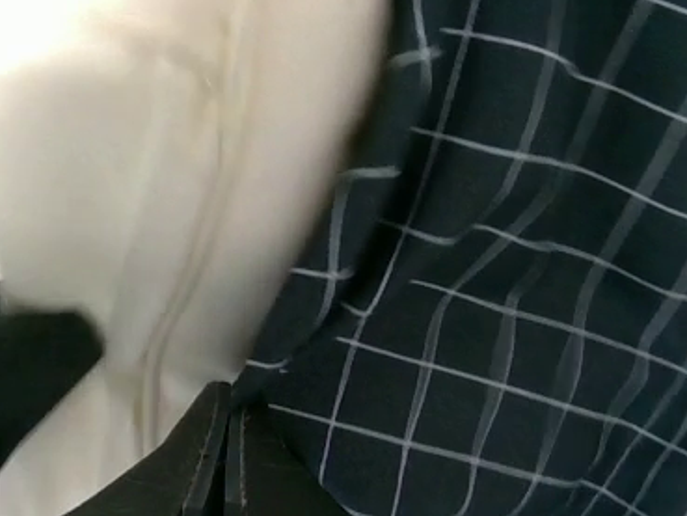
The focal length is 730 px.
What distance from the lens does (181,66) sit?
114 millimetres

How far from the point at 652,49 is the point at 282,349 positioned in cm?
9.1

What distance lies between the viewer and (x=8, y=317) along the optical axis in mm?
132

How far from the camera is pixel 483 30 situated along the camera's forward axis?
0.433 ft

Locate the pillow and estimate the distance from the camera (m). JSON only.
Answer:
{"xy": [116, 127], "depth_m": 0.119}

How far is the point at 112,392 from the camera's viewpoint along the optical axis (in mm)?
145

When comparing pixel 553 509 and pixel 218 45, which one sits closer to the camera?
pixel 218 45

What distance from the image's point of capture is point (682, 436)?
170 mm

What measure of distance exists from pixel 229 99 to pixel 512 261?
7.2 centimetres

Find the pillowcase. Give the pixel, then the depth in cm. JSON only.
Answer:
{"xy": [581, 239], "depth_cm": 16.0}

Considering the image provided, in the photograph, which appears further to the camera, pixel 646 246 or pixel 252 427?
pixel 646 246

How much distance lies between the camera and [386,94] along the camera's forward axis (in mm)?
127

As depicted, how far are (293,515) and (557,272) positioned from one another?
0.100m

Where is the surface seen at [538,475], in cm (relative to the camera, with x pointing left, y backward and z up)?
(-4.5, -17.0, -5.0)

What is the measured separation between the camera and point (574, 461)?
0.171 metres

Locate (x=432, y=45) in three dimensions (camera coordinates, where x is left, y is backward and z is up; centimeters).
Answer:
(-1.5, -12.9, 3.6)

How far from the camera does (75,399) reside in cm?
15.0

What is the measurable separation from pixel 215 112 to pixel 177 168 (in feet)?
0.037
